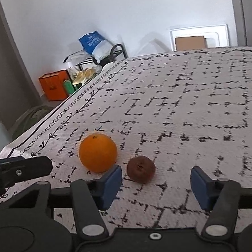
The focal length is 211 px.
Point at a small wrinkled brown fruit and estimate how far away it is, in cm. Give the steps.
Location: (141, 169)
Opposite edges: (126, 164), (154, 174)
Size in pixels = sqrt((154 - 126)**2 + (174 - 164)**2) = 30 px
True size ~ 2.6 cm
Depth = focal length * true size / size in pixels = 211 * 2.6 / 30 = 18.3 cm
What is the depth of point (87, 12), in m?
1.761
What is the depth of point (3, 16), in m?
1.830
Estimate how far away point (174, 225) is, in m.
0.147
